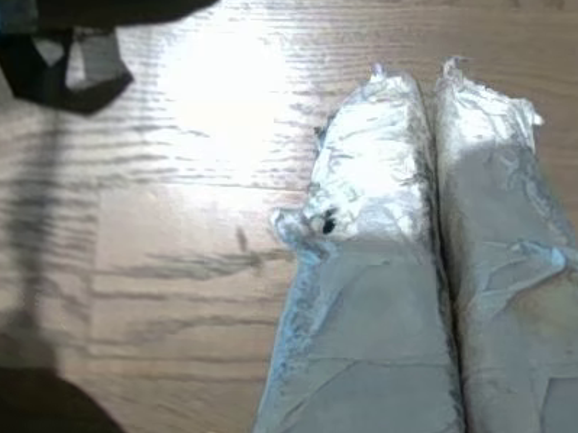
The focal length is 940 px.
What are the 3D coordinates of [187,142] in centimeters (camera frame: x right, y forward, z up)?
(-6.9, 64.6, 5.1)

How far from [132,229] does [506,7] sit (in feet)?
0.975

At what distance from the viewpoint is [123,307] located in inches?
25.58

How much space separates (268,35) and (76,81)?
135mm

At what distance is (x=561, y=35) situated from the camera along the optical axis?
62.5cm

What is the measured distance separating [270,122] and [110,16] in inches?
5.22

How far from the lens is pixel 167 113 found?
0.647 m

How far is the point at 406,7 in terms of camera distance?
633mm

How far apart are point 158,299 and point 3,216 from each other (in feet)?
0.396

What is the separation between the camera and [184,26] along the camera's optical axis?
0.645 metres

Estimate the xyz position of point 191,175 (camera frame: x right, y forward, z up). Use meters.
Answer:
(-0.066, 0.646, 0.028)

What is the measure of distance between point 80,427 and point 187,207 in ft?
0.543

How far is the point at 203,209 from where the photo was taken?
0.645m

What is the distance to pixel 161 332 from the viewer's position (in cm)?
64.8

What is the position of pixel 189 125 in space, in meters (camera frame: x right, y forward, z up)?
(-0.068, 0.646, 0.063)

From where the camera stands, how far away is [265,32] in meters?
0.641

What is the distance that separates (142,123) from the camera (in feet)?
2.126

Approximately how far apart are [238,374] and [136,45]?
0.235 meters
